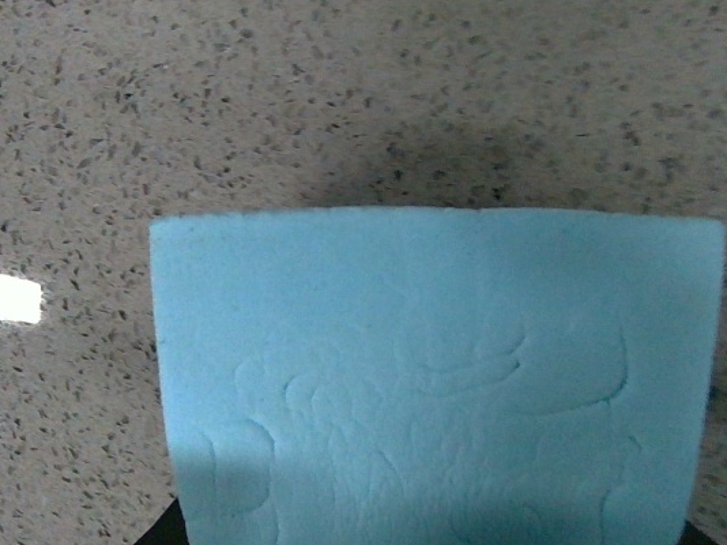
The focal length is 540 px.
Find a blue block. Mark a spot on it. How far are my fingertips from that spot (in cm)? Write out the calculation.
Where the fingertips would meet: pixel (383, 405), depth: about 10.0 cm
Blue block: pixel (449, 399), depth: about 5.6 cm
Ahead = object depth - fingertip depth = 5.6 - 10.0 = -4.4 cm
Right of the fingertips: about 0.3 cm
Down from the fingertips: about -1.0 cm
Total distance = sqrt(ahead^2 + right^2 + down^2) = sqrt((-4.4)^2 + 0.3^2 + (-1.0)^2) = 4.5 cm
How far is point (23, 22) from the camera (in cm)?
13.7
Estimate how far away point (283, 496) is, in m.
0.059
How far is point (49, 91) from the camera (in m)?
0.138
